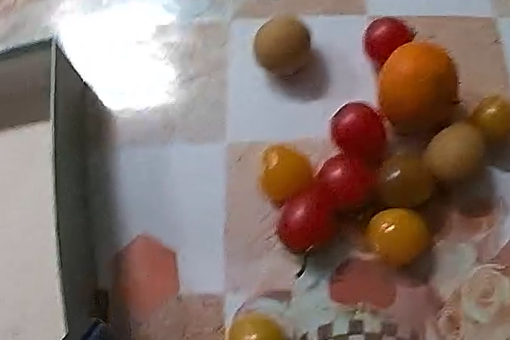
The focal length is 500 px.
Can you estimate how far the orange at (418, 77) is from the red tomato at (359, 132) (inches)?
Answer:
1.2 inches.
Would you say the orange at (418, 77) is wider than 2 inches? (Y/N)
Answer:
N.
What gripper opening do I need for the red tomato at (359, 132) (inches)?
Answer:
1.0 inches.
